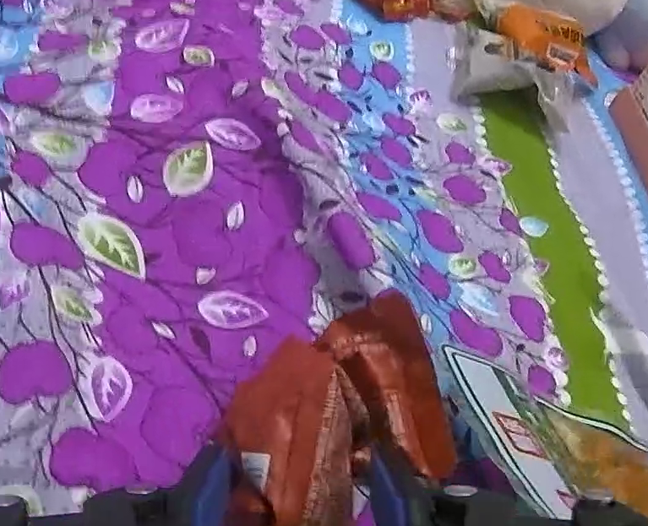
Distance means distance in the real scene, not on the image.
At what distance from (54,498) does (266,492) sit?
6.6 cm

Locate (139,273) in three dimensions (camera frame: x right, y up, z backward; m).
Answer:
(-0.066, -0.003, -0.219)

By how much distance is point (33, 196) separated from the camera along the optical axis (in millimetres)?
212

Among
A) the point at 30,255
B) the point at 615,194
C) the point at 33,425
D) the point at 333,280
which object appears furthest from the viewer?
the point at 615,194

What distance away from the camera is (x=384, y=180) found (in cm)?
29.6

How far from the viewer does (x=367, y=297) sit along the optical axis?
8.99 inches

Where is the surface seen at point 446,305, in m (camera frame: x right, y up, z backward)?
(0.049, -0.016, -0.249)

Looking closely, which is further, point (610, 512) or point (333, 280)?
point (333, 280)

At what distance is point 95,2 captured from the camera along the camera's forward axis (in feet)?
0.968

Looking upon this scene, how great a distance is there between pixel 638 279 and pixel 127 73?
291 millimetres

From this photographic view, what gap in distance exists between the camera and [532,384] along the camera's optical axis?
243mm

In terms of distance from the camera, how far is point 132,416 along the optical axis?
0.180 meters

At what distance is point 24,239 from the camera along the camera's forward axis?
19.5 cm

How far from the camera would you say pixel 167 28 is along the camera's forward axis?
0.950ft

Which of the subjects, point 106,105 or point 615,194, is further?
point 615,194

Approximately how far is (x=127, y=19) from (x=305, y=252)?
0.156 metres

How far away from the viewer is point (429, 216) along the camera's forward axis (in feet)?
0.949

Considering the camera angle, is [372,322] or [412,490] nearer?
[412,490]

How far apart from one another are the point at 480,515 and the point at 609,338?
0.750ft

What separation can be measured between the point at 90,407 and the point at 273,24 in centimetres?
25.1

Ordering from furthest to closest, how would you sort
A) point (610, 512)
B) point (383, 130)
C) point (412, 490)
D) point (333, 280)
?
point (383, 130)
point (333, 280)
point (412, 490)
point (610, 512)

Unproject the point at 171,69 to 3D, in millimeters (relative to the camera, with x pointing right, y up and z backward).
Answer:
(-68, 88, -272)

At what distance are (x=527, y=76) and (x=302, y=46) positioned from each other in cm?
13.7
